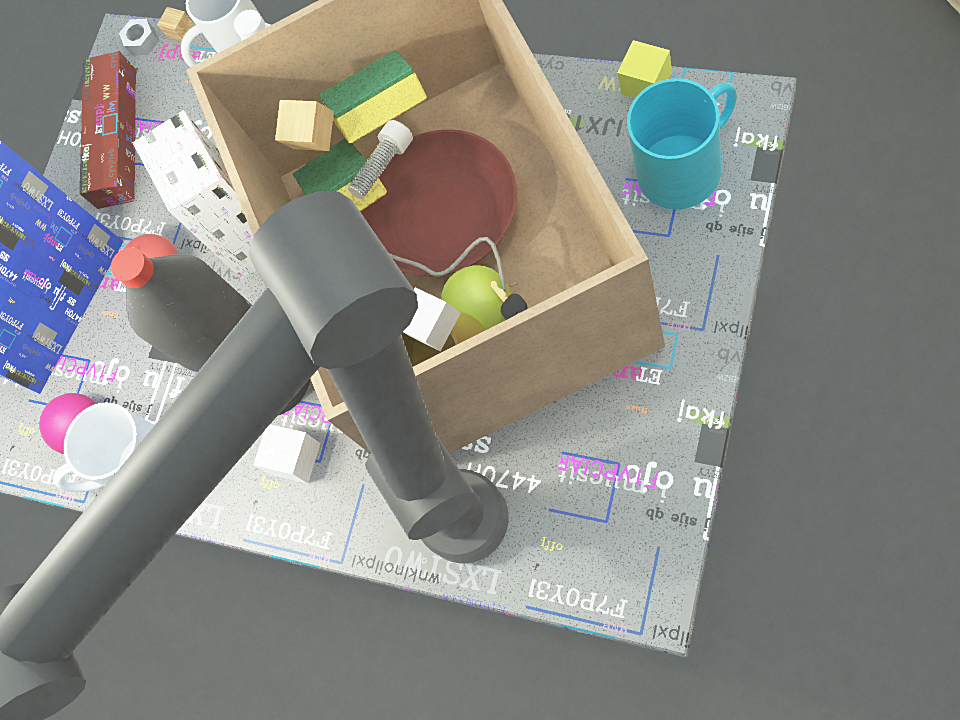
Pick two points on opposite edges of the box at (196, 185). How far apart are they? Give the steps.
Physical size ≈ 19.4 cm
Endpoints: (163, 123), (244, 276)
Size in the image = √((244 - 163)² + (276 - 123)²) = 173 px
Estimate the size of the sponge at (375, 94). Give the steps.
Physical size ≈ 9.3 cm
Endpoints: (333, 120), (413, 72)
Size in the image = √((413 - 333)² + (120 - 72)²) = 93 px
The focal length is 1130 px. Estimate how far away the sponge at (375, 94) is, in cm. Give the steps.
Depth = focal length × physical size / size in the image = 1130 × 9.3 / 93 = 113.0 cm
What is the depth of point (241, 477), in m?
1.189
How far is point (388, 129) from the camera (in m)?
1.132
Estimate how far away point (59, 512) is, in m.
2.059
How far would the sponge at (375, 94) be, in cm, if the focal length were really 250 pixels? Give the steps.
Depth = focal length × physical size / size in the image = 250 × 9.3 / 93 = 25.0 cm
